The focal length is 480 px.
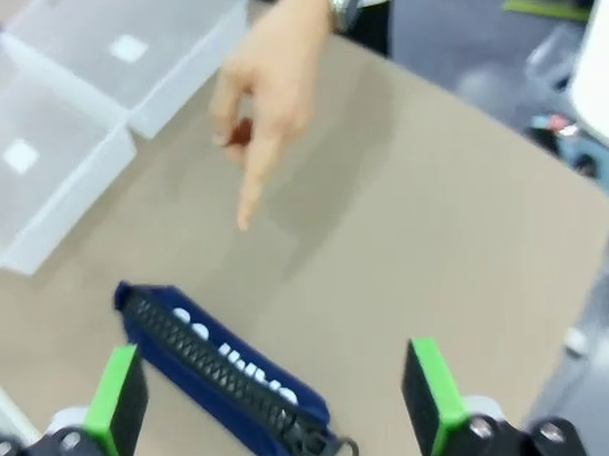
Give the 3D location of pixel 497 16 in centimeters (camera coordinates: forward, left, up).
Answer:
(180.2, -82.2, 87.4)

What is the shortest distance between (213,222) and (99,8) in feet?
1.348

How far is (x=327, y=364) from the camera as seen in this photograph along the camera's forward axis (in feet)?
1.499

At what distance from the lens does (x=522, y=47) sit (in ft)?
5.704

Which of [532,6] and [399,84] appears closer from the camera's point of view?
[399,84]

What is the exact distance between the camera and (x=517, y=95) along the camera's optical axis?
165.2 cm

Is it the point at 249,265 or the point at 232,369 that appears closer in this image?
the point at 232,369

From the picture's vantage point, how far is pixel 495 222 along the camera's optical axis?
506mm

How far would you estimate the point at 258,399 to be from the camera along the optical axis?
0.359 m

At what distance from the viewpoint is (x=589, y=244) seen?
19.48 inches

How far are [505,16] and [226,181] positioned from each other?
179.1 cm

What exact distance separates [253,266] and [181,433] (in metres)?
0.184

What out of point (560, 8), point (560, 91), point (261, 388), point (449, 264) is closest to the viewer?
point (261, 388)

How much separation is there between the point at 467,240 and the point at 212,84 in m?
0.354

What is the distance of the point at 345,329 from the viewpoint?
0.469 m

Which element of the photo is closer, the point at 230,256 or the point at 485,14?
the point at 230,256

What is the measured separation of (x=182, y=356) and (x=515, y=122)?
1576mm

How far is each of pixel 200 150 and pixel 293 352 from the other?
0.821ft

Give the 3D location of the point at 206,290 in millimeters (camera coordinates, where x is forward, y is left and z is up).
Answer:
(485, 99, -64)

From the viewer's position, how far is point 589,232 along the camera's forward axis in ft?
1.640

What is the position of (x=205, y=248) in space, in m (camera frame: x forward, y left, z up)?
(0.501, 0.103, -0.021)

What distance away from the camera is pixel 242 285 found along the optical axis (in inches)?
19.12

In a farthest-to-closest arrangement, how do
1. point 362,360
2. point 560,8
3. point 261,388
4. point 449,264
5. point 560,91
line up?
point 560,8, point 560,91, point 449,264, point 362,360, point 261,388
